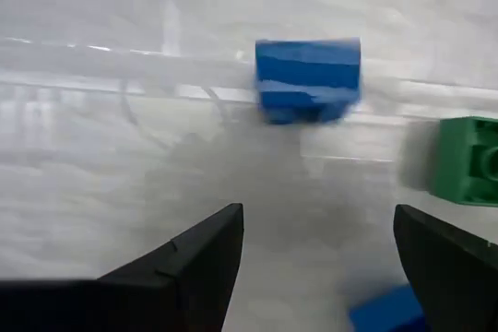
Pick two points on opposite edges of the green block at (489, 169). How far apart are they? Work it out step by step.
Physical span ≈ 3.3 cm
Opposite edges: (485, 204), (495, 119)
Apparent span = sqrt((495 - 485)^2 + (204 - 119)^2) = 86 px
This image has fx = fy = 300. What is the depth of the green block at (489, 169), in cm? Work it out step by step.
Distance from the camera = focal length * physical span / apparent span = 300 * 3.3 / 86 = 11.5 cm
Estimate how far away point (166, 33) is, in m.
0.122
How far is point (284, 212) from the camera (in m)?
0.132
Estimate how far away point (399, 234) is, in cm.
10.9
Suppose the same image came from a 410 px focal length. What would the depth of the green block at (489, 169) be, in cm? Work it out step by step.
Distance from the camera = focal length * physical span / apparent span = 410 * 3.3 / 86 = 15.7 cm
